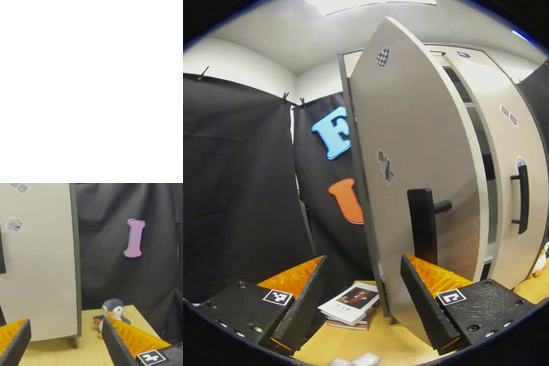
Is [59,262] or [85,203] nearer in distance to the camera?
[59,262]

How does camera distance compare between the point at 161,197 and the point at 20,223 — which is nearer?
the point at 20,223

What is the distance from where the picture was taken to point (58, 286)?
467 millimetres

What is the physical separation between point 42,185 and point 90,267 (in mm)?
723

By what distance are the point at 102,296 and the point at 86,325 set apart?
11.88 inches

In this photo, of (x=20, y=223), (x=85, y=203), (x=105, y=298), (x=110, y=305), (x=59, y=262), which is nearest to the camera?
(x=20, y=223)

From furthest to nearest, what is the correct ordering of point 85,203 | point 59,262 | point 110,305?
point 85,203, point 110,305, point 59,262

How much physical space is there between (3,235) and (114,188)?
833 millimetres

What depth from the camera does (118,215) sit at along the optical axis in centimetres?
91.3

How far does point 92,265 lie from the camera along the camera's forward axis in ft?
3.31

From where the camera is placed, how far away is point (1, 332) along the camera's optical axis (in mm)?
104

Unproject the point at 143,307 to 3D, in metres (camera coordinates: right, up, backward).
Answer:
(0.436, -0.305, -1.158)

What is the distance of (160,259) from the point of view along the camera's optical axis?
3.352 feet

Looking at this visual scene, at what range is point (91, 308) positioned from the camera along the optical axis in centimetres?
111.9

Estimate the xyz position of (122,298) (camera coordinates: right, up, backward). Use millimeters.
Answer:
(241, -208, -1120)

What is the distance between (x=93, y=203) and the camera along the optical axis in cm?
87.3

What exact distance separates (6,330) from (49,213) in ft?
1.23

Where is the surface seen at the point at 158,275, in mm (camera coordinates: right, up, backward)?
(518, -23, -1066)

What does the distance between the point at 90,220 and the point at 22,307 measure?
72.9 centimetres

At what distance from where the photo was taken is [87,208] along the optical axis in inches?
34.60

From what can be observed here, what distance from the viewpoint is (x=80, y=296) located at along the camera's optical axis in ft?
1.68

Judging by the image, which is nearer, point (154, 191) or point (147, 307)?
point (154, 191)

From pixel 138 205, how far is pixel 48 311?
3.001 feet
